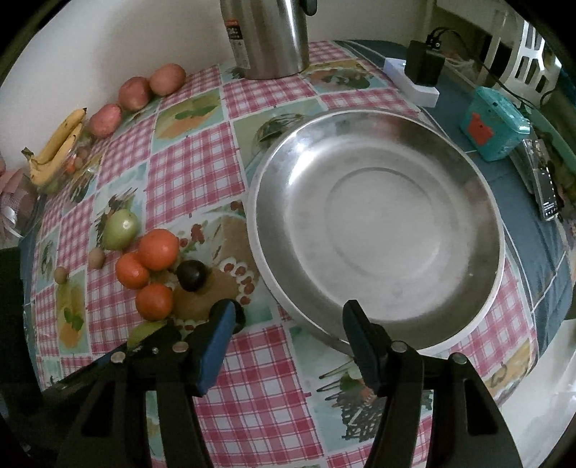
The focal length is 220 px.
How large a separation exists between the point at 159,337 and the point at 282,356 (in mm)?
91

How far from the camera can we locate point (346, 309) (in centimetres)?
10.0

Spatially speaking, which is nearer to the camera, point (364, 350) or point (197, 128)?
point (364, 350)

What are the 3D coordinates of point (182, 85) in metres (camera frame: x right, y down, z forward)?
(-0.200, -0.311, 0.306)

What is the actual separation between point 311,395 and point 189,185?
227 mm

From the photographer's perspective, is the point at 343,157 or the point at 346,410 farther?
the point at 343,157

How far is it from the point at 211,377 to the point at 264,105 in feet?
0.956

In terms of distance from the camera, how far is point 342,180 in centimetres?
19.4

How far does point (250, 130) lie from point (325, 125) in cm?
9.3

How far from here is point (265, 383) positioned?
14.5cm

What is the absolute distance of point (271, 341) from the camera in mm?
157

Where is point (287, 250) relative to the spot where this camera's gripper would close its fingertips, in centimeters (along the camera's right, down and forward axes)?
(-0.1, -3.4, 4.2)

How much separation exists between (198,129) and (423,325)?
1.064 feet

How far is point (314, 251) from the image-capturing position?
0.175 m

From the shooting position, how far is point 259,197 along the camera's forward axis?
0.166m

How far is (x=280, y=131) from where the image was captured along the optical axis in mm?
223

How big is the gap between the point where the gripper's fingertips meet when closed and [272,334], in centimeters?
4.4

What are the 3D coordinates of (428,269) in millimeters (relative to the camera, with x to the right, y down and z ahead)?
(120, 18, 159)

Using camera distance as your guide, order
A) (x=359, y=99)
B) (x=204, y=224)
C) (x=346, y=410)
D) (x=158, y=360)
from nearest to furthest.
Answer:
(x=158, y=360) < (x=346, y=410) < (x=204, y=224) < (x=359, y=99)

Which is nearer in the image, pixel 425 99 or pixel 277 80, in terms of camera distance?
pixel 425 99

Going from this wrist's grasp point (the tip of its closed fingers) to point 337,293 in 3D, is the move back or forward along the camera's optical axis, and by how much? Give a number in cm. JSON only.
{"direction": "forward", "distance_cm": 3.3}

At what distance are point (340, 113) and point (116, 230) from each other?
253 millimetres

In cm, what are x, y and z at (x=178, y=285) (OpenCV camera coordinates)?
(-9.8, 3.4, 18.1)

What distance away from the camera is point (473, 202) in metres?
0.155

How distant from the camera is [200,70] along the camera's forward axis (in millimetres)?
321

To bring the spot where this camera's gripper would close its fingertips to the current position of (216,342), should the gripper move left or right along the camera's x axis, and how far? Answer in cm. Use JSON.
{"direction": "left", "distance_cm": 3.0}

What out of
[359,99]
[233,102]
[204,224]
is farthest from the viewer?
[233,102]
